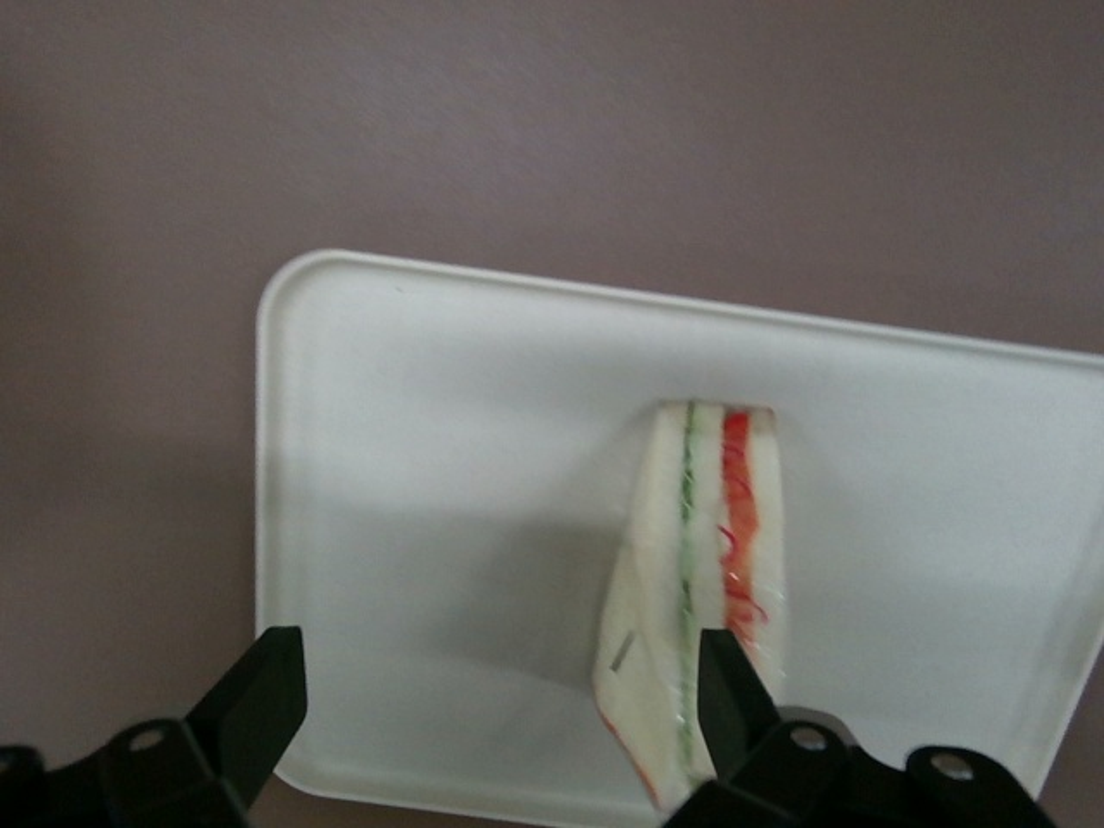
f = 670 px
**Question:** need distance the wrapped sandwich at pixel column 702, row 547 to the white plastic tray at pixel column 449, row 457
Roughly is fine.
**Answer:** ~0.11 metres

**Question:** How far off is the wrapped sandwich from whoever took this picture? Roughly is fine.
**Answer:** ~0.25 metres

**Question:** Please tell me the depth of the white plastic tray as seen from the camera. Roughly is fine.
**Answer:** ~0.29 metres

